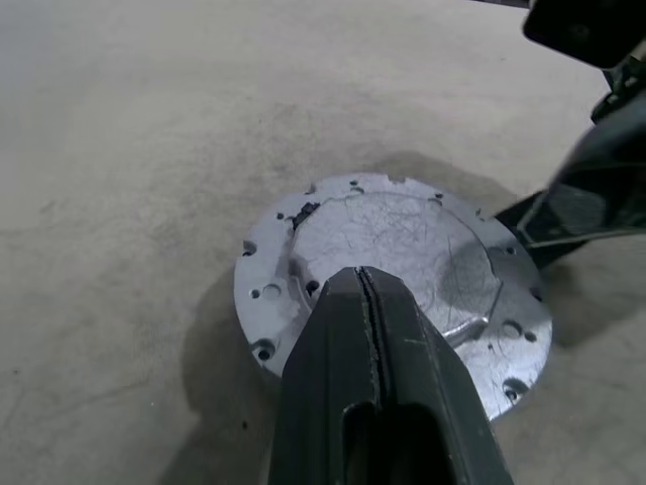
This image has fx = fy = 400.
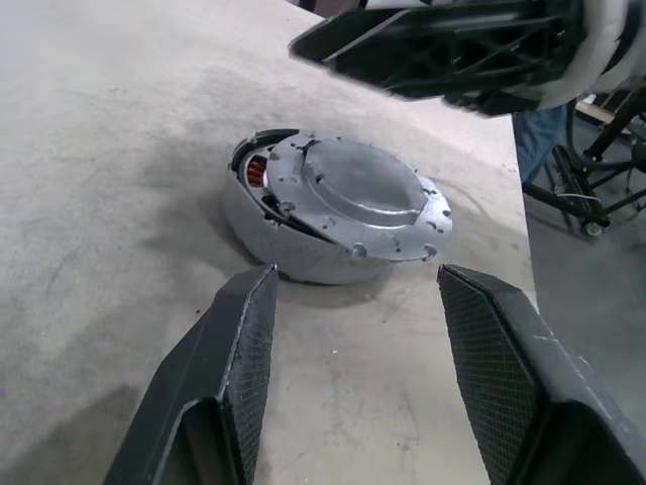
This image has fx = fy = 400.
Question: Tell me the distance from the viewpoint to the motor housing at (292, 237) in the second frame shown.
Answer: 15.0 centimetres

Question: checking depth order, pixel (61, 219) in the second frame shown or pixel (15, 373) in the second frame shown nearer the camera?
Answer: Pixel (15, 373) in the second frame shown

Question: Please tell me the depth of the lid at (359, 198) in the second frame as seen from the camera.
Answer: 16.1 centimetres

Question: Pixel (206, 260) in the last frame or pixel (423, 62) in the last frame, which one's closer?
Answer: Pixel (423, 62) in the last frame

